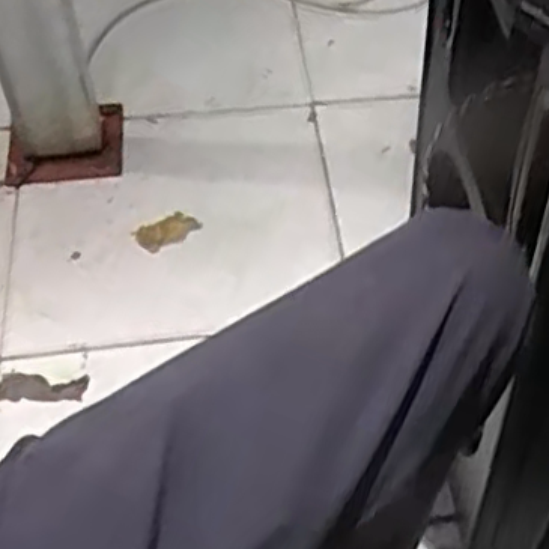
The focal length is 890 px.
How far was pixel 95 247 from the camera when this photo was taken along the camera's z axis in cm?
111.8

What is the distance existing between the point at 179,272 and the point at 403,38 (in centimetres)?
49.5

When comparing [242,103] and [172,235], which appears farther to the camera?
[242,103]

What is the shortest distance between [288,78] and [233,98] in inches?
3.43

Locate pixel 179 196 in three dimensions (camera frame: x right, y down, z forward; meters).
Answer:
(-0.118, -0.099, 1.155)

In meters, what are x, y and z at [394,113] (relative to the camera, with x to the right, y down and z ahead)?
(0.163, -0.217, 1.197)

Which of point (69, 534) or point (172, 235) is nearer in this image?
point (69, 534)

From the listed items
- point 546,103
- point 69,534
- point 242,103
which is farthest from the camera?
point 242,103

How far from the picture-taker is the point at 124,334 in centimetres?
102.6

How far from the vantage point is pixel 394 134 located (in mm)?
1174

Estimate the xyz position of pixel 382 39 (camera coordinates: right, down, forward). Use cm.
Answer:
(15.9, -34.2, 129.7)

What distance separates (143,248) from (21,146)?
21.6cm

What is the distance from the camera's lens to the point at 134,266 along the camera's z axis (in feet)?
3.62

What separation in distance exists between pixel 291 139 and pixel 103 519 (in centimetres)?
87.7

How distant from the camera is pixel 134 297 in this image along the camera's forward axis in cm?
106.8

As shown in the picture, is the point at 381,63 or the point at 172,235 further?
the point at 381,63

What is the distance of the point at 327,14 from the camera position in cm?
136.9

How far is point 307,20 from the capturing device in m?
1.36

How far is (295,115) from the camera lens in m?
1.25

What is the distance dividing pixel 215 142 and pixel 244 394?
816 mm

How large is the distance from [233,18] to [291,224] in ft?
1.41

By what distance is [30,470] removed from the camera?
440mm

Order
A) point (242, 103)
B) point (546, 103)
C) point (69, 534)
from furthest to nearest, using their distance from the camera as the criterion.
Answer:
point (242, 103) → point (546, 103) → point (69, 534)
